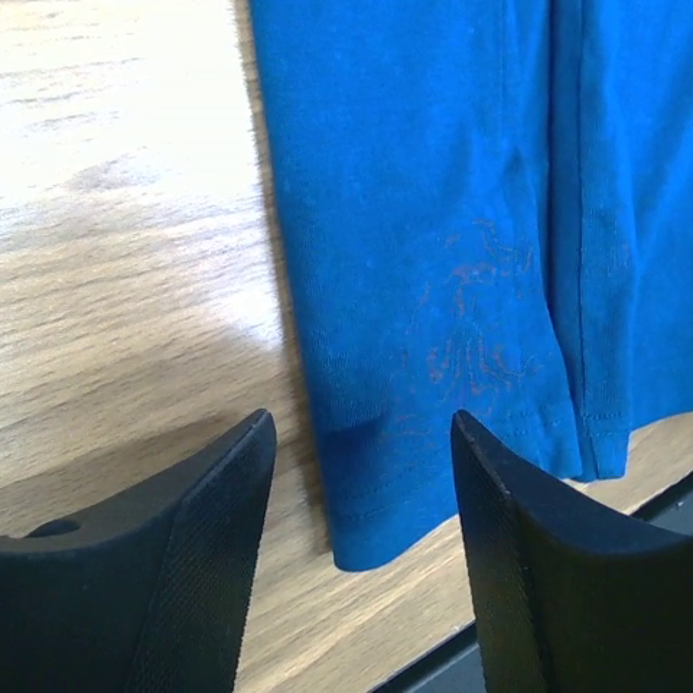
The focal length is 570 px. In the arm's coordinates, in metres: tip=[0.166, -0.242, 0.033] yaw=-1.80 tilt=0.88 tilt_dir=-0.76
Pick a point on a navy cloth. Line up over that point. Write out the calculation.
Navy cloth: at (510, 173)
Going straight down, the gripper lands at: (331, 411)
Gap right in the picture ≈ 0.064 m
Gap up in the picture ≈ 0.072 m
Picture right, in the arm's axes = (cos(yaw), sin(yaw)) = (cos(-1.80), sin(-1.80)) = (-0.227, -0.974)
Picture up, in the arm's axes = (-sin(yaw), cos(yaw)) = (0.974, -0.227)
Move = gap right · picture right + gap up · picture up = 0.064 · (-0.227, -0.974) + 0.072 · (0.974, -0.227) = (0.056, -0.079) m
Goal = tip + move = (0.166, -0.242) + (0.056, -0.079) = (0.222, -0.321) m
Distance to move = √(0.056² + (-0.079)²) = 0.097 m
Already lined up (within 0.02 m)? 0.097 ≥ 0.02, so no
